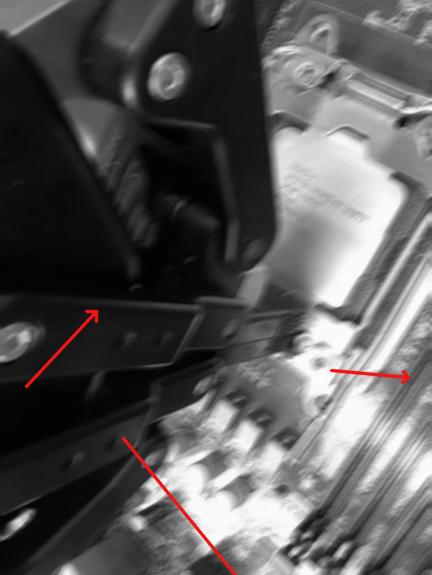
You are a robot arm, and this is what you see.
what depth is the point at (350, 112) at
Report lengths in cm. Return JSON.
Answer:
{"answer_cm": 13.9}
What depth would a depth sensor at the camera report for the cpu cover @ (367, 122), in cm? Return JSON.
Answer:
{"answer_cm": 13.7}
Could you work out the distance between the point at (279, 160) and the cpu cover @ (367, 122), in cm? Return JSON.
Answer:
{"answer_cm": 2.7}
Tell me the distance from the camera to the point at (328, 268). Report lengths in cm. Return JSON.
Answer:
{"answer_cm": 14.3}
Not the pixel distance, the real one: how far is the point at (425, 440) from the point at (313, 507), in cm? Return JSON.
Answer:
{"answer_cm": 4.2}
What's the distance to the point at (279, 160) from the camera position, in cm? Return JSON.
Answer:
{"answer_cm": 15.0}
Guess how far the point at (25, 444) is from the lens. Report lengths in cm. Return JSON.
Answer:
{"answer_cm": 7.6}
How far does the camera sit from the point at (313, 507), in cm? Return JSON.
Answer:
{"answer_cm": 15.6}
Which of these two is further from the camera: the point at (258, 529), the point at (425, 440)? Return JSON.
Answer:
{"answer": "point at (258, 529)"}
